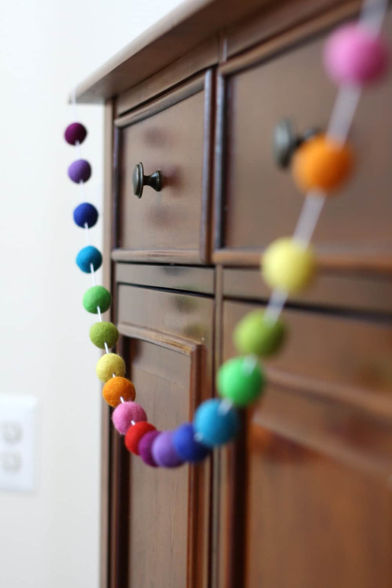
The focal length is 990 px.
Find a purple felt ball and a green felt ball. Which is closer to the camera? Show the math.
Purple felt ball: at (165, 451), depth ≈ 53.8 cm
Green felt ball: at (258, 334), depth ≈ 46.4 cm
Compare the depths: 46.4 < 53.8
Closer to the camera: green felt ball
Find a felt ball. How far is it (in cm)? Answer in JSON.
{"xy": [321, 164], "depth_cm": 43.8}
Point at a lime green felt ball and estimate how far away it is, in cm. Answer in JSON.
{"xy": [288, 265], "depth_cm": 44.7}
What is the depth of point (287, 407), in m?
0.50
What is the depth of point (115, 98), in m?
0.73
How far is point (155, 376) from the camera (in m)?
0.66
